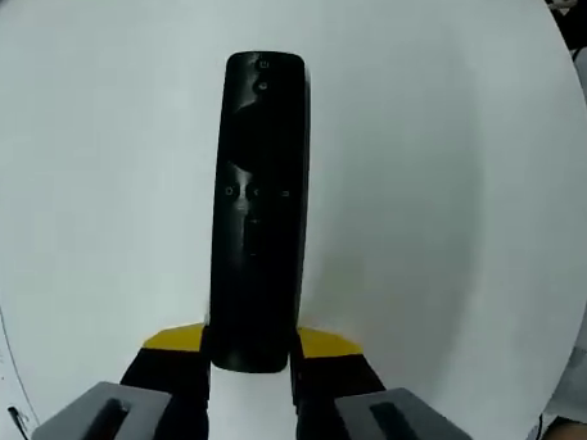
What's the distance to the long black remote control from the camera position?
Options: 15 in | 6 in | 4 in | 10 in
4 in

Is the long black remote control more than 3 in wide, edge to edge?
Options: No | Yes
No

